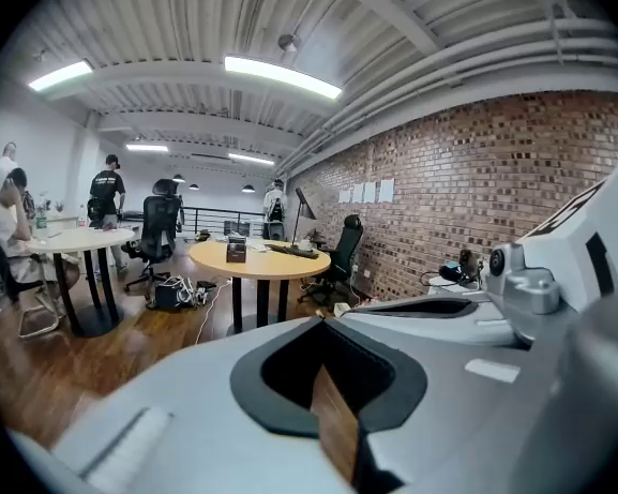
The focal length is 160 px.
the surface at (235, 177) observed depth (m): 5.11
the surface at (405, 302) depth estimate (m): 0.12
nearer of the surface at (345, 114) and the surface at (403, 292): surface at (403, 292)
